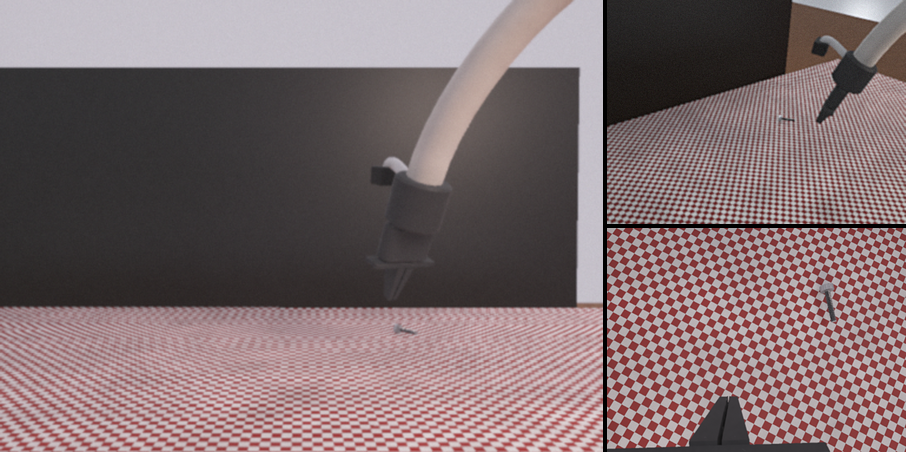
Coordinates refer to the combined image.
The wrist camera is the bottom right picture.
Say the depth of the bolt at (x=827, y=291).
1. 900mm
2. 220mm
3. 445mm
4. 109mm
2
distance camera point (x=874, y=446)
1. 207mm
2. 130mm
1
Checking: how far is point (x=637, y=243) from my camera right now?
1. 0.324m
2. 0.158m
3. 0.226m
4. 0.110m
3
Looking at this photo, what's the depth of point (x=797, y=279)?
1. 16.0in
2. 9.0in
2
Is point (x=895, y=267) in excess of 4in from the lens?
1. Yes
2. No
1
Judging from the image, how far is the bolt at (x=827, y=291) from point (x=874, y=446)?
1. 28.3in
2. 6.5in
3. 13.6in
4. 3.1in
2
